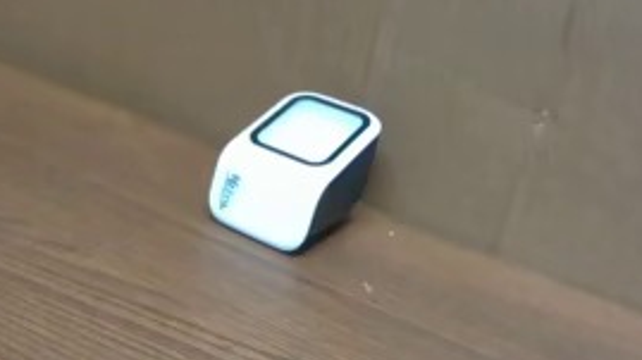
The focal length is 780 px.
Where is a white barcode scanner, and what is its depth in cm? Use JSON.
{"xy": [292, 165], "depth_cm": 56.8}
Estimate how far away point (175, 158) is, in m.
0.716
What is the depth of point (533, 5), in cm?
57.3
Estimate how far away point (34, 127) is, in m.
0.727
